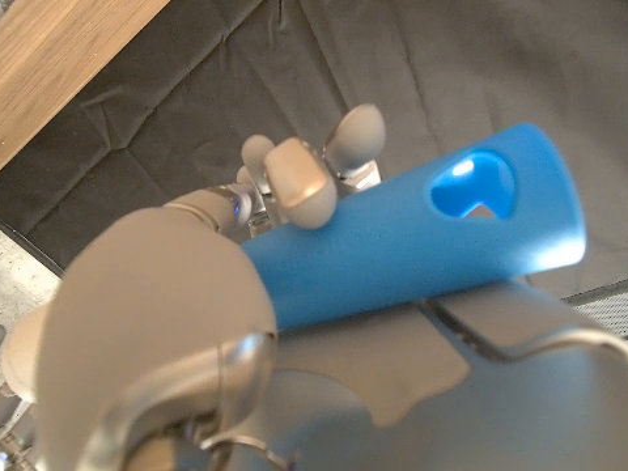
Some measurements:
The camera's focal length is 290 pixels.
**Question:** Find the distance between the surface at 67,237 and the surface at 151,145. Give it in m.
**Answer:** 0.327

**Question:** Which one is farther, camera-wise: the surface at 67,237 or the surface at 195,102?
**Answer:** surface at 67,237

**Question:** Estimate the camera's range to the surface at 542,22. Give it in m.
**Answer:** 0.444

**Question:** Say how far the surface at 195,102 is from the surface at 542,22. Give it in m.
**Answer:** 0.514

